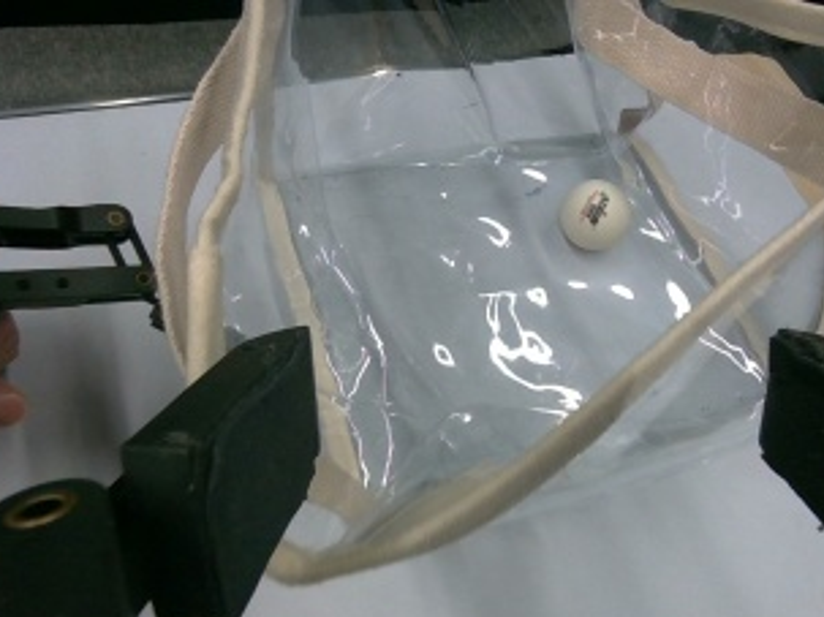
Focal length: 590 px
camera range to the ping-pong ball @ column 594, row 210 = 35.7 cm
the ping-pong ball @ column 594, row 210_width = 4.2 cm
